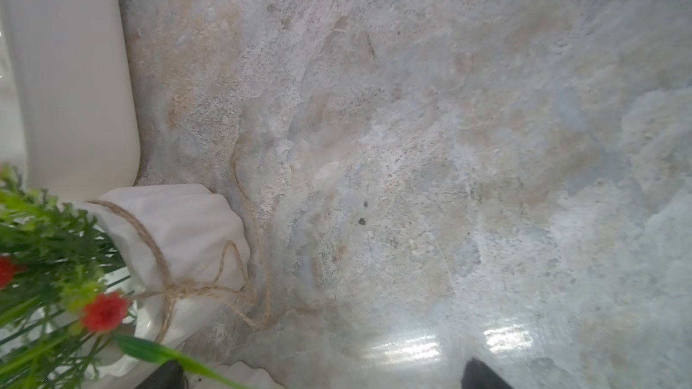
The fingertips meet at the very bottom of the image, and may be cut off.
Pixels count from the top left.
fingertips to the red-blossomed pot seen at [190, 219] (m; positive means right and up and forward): (-0.084, 0.005, 0.092)
